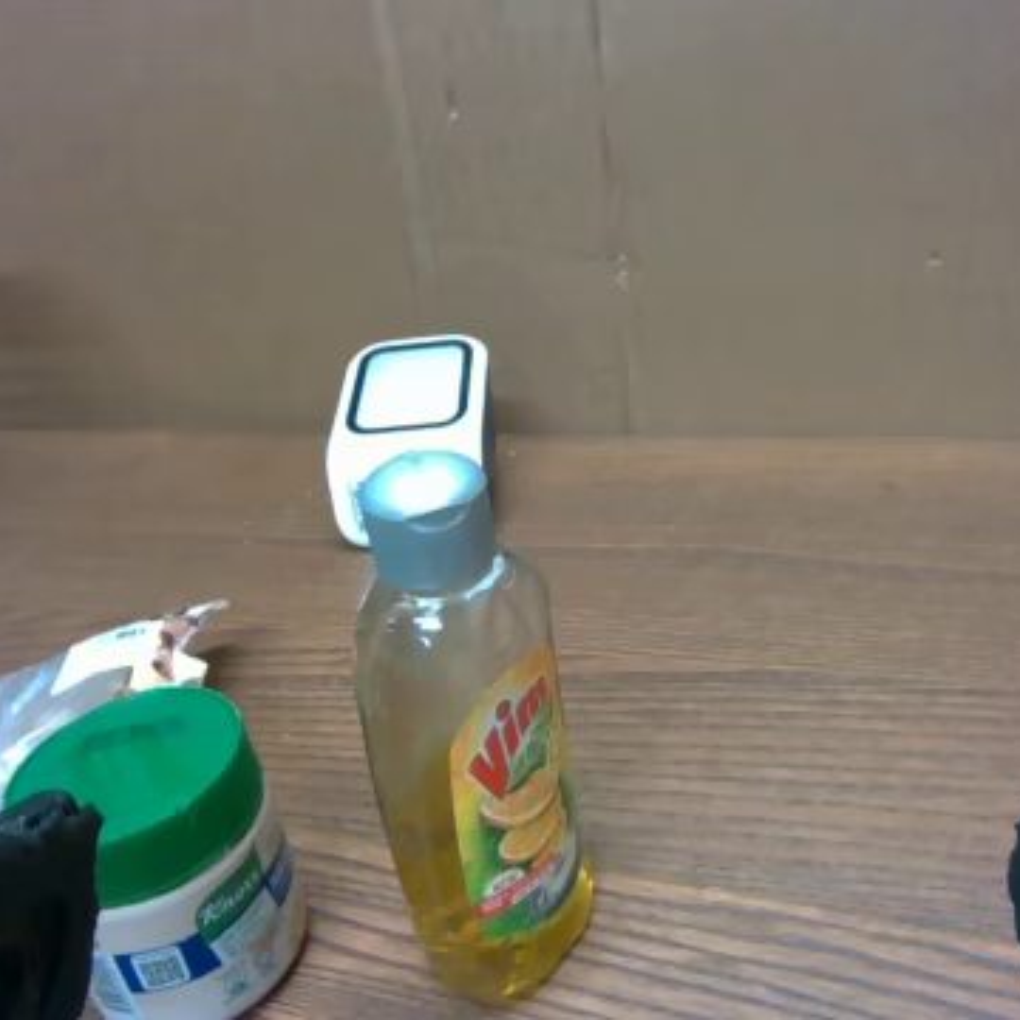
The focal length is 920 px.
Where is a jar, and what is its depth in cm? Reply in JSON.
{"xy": [151, 760], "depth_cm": 26.0}
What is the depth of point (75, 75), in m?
0.648
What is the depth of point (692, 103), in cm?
53.9
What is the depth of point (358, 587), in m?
0.500
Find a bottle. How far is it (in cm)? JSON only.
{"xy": [460, 709], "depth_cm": 22.7}
